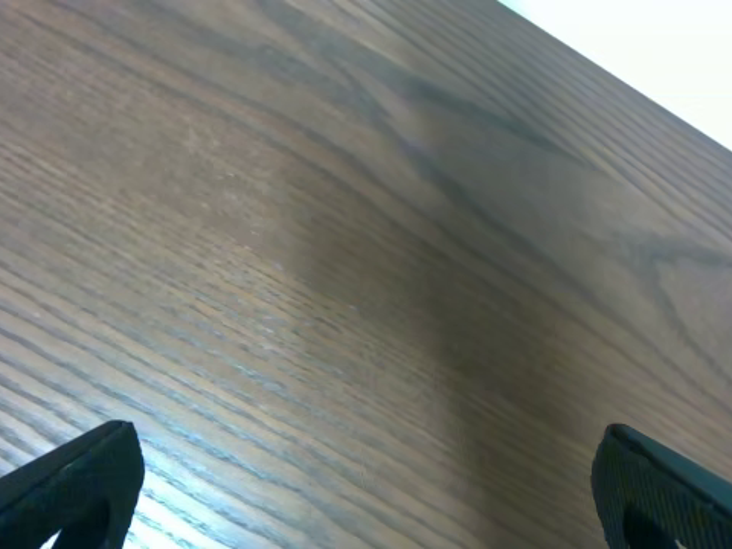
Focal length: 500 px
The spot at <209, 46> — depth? Roughly 259 mm.
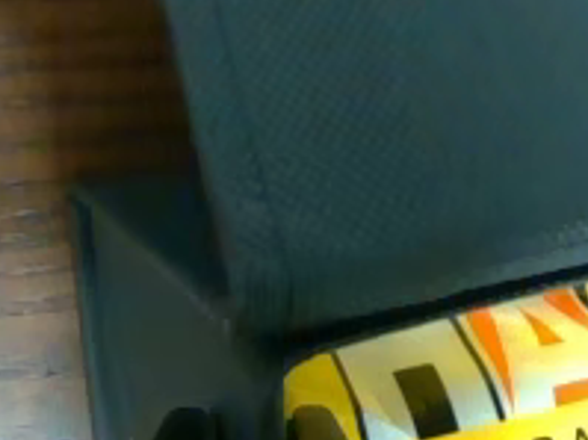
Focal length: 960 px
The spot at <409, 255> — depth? Roughly 77 mm.
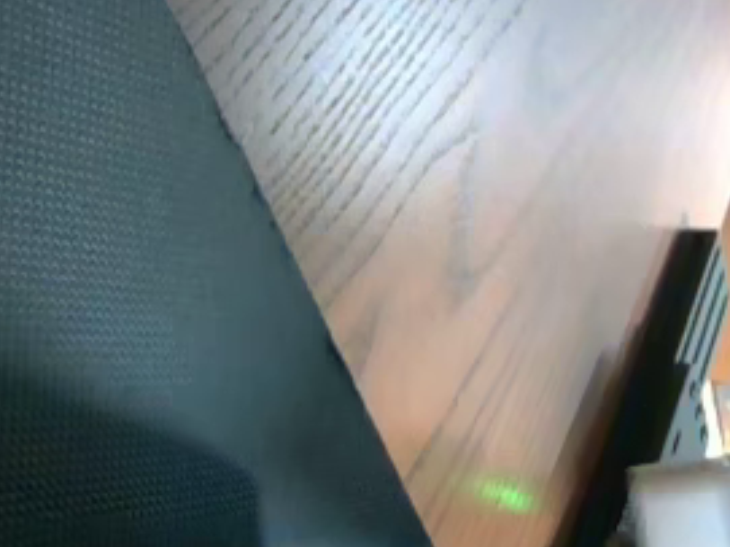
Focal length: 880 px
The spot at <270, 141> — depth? Roughly 227 mm.
